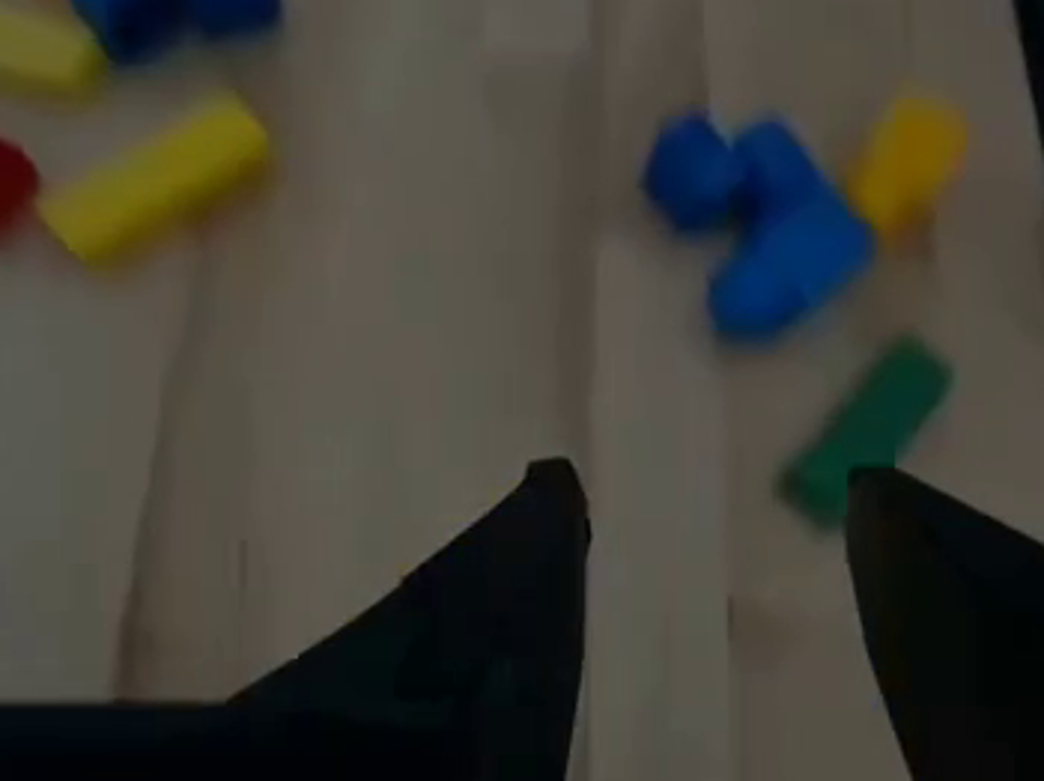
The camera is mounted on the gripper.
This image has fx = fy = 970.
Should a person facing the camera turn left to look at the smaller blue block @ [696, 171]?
Yes.

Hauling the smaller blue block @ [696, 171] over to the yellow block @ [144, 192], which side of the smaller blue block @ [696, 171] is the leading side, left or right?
Left.

